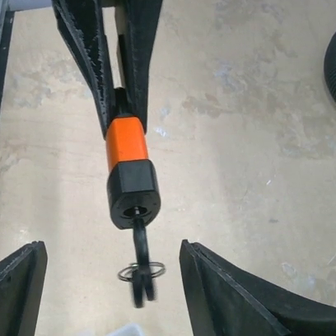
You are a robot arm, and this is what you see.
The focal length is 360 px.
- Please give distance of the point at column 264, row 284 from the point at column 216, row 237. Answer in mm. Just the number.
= 356
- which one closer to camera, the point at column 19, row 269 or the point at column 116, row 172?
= point at column 19, row 269
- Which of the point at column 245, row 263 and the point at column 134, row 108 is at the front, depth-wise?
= point at column 134, row 108
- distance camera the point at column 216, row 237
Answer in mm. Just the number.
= 446
